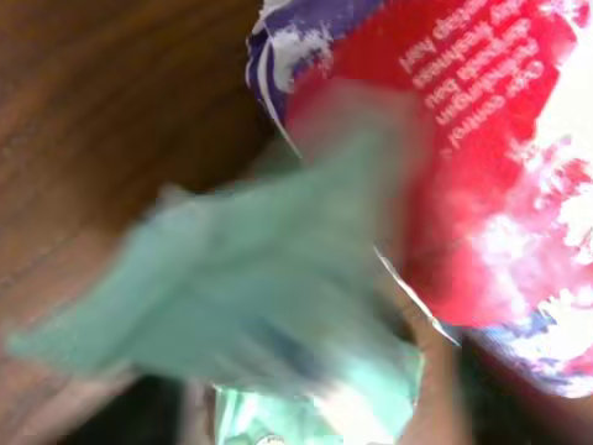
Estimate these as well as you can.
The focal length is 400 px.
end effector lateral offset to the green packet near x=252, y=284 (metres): left 0.013
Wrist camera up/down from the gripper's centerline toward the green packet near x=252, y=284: up
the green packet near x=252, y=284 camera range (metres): 0.093
